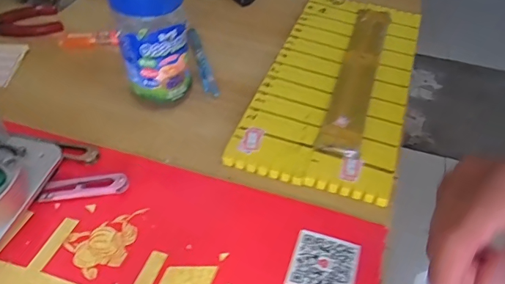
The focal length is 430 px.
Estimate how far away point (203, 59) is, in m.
0.51
